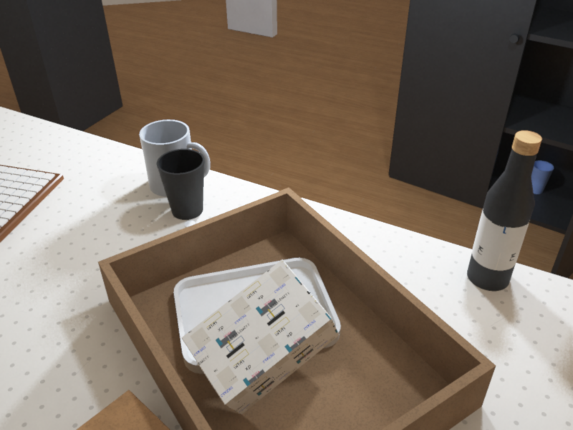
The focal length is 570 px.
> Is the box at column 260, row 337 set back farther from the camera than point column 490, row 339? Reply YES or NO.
NO
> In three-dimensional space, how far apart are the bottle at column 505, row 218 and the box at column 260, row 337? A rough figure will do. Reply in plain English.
The 3D distance between the bottle at column 505, row 218 and the box at column 260, row 337 comes to 0.35 m.
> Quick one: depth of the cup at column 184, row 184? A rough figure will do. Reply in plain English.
The depth at the cup at column 184, row 184 is 0.88 m.
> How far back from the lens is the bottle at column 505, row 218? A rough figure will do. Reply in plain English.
The bottle at column 505, row 218 has a depth from the camera of 0.73 m.
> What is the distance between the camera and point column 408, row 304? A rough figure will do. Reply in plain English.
Seen from the camera, point column 408, row 304 lies at a depth of 0.70 m.
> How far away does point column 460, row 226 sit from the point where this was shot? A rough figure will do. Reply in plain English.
Point column 460, row 226 appears at a camera distance of 2.02 m.
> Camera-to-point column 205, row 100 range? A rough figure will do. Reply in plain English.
Looking through the camera, point column 205, row 100 is about 2.80 m away.
